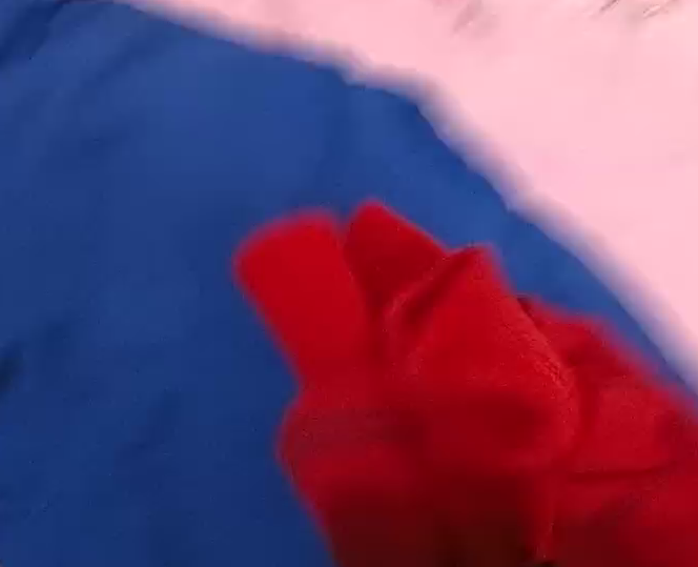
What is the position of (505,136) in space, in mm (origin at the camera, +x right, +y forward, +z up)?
(60, 251, 61)

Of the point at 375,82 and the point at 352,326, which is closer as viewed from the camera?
the point at 352,326

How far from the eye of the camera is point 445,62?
0.922 feet

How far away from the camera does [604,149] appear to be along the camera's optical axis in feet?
0.821

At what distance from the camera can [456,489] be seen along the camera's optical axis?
116 millimetres

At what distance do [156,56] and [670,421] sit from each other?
0.197 meters

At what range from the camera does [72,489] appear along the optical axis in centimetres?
13.8

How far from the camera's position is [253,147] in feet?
0.614

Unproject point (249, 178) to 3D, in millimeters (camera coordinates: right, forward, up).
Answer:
(-29, 182, 30)

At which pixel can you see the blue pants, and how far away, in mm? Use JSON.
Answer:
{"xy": [99, 281], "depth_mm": 169}

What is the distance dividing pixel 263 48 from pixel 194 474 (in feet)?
0.471

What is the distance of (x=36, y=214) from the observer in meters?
0.180

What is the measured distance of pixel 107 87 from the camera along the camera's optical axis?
202 millimetres

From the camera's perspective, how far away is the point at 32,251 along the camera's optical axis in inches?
6.83

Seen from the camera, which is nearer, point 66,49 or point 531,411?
point 531,411

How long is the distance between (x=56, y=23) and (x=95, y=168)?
0.301ft

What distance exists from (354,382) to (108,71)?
0.495 feet

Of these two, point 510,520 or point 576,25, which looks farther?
point 576,25
